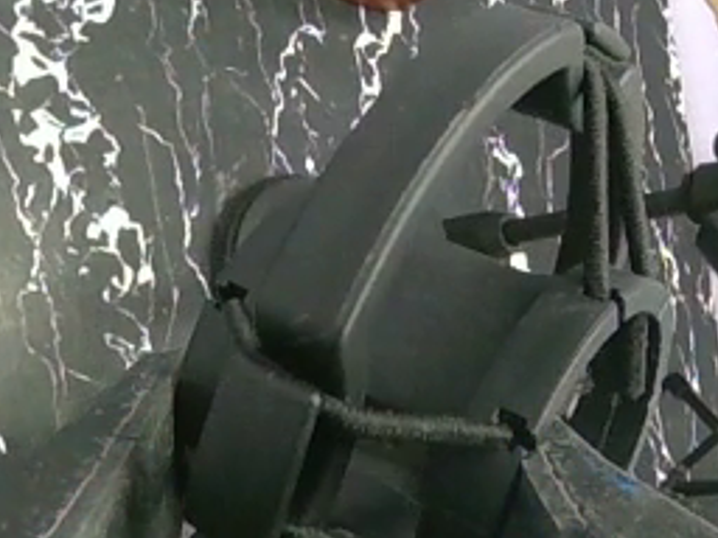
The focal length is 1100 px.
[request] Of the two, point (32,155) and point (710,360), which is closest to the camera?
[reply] point (32,155)
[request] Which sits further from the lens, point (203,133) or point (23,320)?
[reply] point (203,133)
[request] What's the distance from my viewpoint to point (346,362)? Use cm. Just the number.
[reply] 11.8
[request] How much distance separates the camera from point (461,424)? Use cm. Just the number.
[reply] 11.5
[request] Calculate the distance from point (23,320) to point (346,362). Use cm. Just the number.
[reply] 39.8
